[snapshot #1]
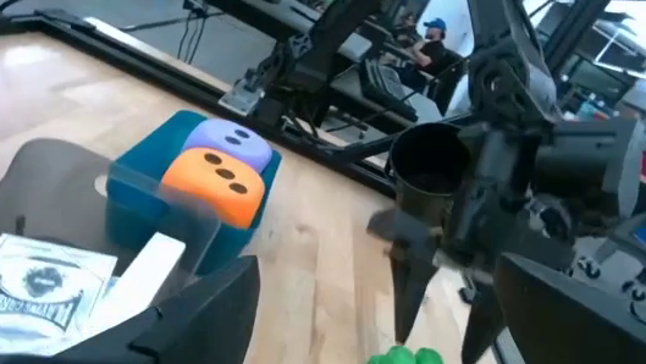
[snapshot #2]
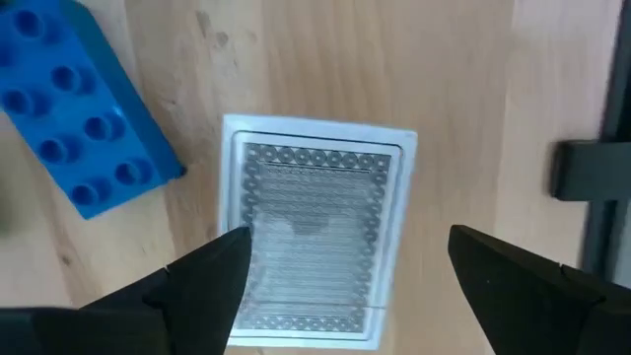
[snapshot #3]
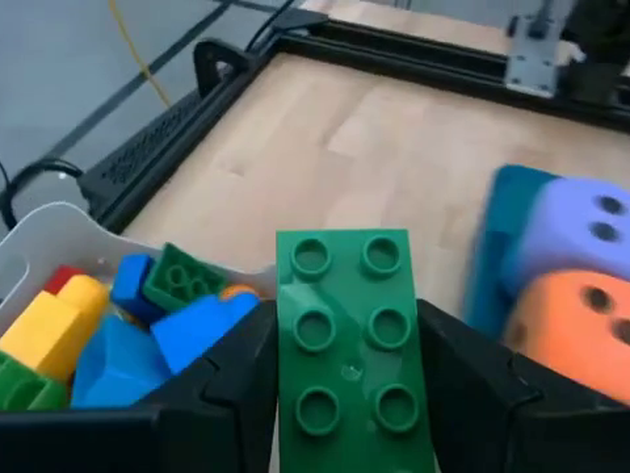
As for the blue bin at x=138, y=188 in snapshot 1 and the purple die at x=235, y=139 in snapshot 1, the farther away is the purple die.
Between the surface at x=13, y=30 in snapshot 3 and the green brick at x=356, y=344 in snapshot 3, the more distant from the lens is the surface at x=13, y=30 in snapshot 3.
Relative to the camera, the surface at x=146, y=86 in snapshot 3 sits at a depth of 194.7 cm.
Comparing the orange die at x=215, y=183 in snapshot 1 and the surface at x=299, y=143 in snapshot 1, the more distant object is the surface at x=299, y=143 in snapshot 1.
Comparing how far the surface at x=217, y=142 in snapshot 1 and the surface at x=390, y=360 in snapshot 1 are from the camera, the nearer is the surface at x=390, y=360 in snapshot 1.
